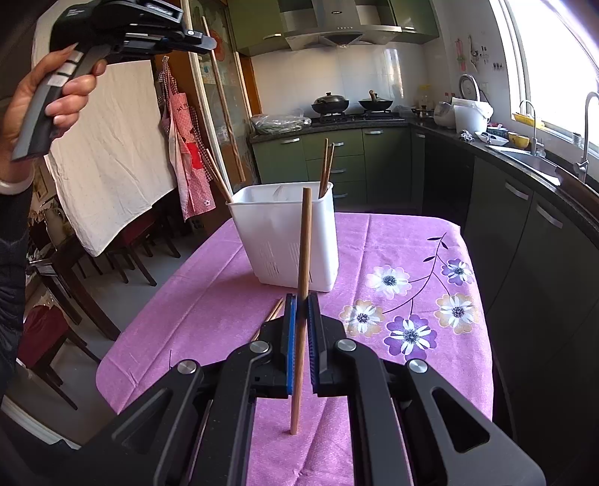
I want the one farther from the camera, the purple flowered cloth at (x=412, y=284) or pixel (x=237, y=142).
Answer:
Between the purple flowered cloth at (x=412, y=284) and pixel (x=237, y=142), the one lying at greater depth is pixel (x=237, y=142).
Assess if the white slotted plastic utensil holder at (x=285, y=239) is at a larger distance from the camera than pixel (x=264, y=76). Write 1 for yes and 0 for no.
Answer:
0
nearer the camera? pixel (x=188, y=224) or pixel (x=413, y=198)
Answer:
Of pixel (x=188, y=224) and pixel (x=413, y=198), the shallower in depth is pixel (x=413, y=198).
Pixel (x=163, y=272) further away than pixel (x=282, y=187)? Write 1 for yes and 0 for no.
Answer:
1
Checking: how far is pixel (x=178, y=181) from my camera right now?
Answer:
Pixel (x=178, y=181) sits 1.19 m from the camera.
